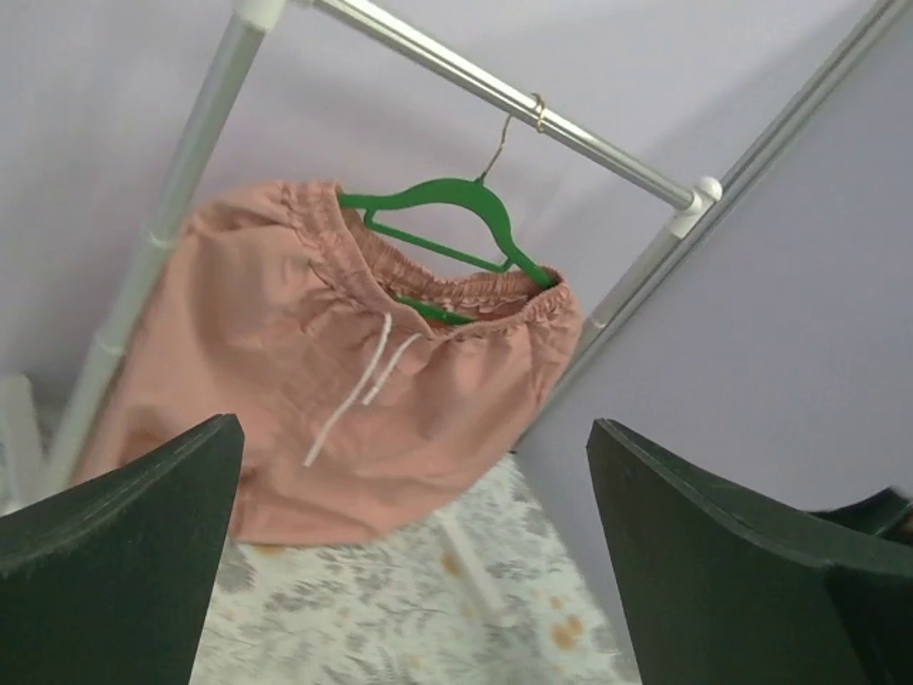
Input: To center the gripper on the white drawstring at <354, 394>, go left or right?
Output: Left
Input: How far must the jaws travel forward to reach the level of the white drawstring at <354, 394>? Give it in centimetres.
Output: 26.0 centimetres
